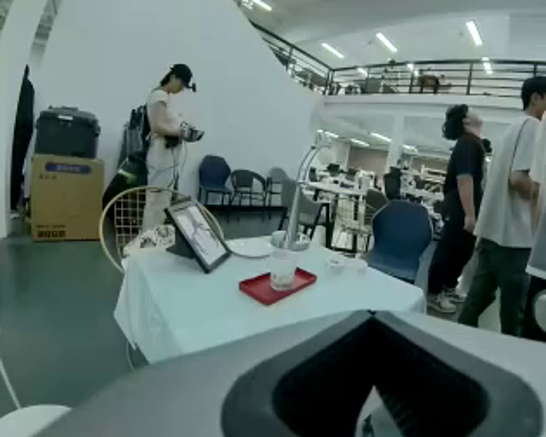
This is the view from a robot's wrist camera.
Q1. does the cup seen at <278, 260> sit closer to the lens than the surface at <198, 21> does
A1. yes

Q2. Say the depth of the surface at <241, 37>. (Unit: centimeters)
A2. Roughly 315.8 centimeters from the viewpoint.

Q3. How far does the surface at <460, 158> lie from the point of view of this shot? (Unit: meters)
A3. I'd estimate 1.343 meters.

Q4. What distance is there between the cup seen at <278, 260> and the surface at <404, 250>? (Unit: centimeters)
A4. About 129.8 centimeters.

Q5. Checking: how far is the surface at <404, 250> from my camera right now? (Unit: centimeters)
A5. The depth is 161.6 centimeters.

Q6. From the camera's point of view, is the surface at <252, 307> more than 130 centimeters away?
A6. no

